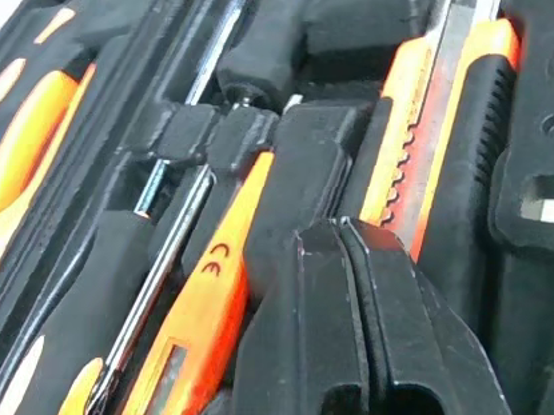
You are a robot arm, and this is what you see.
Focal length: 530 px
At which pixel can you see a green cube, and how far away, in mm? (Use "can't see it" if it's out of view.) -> can't see it
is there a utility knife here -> Yes.
